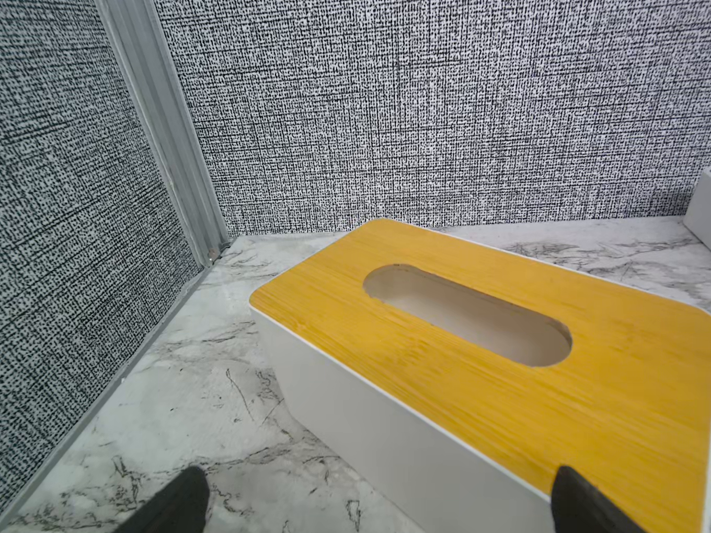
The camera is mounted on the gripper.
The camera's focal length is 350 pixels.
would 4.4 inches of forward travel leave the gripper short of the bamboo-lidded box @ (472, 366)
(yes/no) No.
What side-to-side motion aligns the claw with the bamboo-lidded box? 1.7 inches to the right.
